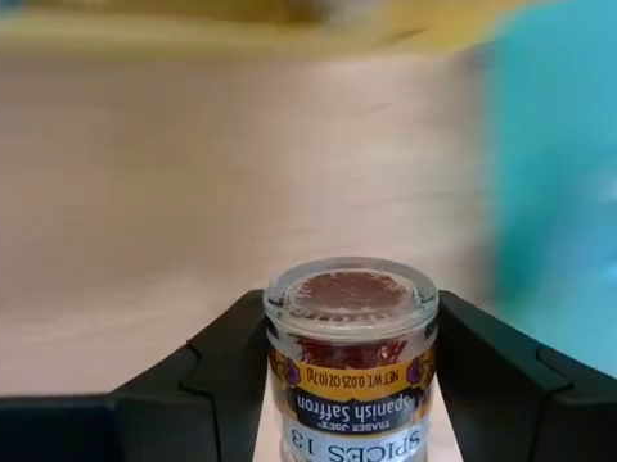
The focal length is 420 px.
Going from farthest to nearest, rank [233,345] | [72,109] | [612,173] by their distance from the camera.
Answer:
[612,173], [72,109], [233,345]

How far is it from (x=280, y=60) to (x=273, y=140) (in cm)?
2.7

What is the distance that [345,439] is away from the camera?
87mm

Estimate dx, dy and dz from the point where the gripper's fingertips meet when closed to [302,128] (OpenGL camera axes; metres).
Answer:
(-0.014, 0.058, -0.044)

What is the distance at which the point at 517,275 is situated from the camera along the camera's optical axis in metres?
0.210

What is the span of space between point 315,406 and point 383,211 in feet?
0.334

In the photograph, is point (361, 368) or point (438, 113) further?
point (438, 113)

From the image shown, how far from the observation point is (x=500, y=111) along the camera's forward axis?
18.3cm

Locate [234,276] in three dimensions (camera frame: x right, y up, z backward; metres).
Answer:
(-0.028, -0.017, -0.157)

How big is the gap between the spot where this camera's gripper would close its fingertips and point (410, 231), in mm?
81

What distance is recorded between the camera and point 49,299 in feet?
0.447

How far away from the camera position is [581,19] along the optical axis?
18.9 centimetres

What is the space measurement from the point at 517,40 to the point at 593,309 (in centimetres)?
15.9

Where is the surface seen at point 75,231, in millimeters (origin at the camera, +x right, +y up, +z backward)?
(-75, 0, -134)

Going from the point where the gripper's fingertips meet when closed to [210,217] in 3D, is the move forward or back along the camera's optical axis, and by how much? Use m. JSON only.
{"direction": "forward", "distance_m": 0.040}

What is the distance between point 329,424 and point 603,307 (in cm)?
22.7

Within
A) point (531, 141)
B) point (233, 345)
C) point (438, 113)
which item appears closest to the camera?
point (233, 345)

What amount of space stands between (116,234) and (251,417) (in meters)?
0.087

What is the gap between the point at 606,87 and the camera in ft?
0.668

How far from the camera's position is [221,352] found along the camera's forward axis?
71 millimetres

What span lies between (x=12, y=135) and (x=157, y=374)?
0.101 metres

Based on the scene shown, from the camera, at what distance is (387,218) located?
0.175 metres

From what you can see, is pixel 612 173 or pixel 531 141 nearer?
pixel 531 141

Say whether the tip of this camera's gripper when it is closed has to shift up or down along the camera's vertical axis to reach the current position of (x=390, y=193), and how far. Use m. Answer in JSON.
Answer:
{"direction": "up", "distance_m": 0.036}

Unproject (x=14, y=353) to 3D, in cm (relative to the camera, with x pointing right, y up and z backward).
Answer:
(-9.7, -4.0, -13.6)

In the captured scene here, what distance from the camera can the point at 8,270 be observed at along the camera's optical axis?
13.0 cm
